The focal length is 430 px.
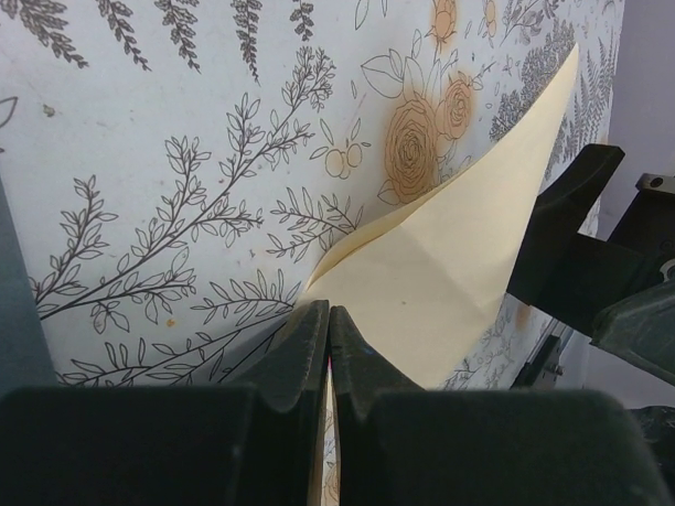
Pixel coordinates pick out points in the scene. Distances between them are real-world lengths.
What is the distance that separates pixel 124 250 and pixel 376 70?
105 mm

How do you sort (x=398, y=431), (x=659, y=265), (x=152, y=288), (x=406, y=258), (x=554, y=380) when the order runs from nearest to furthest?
(x=398, y=431) < (x=152, y=288) < (x=406, y=258) < (x=659, y=265) < (x=554, y=380)

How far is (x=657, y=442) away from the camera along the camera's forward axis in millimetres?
307

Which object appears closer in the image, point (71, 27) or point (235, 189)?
point (71, 27)

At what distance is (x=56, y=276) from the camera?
8.7cm

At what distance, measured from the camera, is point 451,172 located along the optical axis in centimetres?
20.8

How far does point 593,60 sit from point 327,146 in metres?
0.331

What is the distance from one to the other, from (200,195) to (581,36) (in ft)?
1.108

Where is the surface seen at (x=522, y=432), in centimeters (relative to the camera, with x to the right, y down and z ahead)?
(1.4, 1.3, 3.1)

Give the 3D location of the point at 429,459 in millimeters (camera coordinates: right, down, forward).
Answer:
(6, 14, 30)

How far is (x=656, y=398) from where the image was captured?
598 millimetres

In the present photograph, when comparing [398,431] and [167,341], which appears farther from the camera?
[167,341]

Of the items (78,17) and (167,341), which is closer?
(78,17)

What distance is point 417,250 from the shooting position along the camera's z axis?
17.1 cm

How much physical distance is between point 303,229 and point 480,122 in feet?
0.429

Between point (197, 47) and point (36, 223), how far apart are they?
0.174 ft

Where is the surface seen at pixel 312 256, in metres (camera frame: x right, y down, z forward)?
(-0.008, 0.001, 0.145)

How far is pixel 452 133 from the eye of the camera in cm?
20.2

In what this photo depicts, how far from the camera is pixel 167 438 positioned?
0.031 meters

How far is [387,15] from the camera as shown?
0.496ft

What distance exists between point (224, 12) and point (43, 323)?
0.082 meters

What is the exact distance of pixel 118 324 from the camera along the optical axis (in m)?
0.099

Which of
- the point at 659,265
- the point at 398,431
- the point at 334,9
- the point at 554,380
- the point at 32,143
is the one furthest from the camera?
the point at 554,380
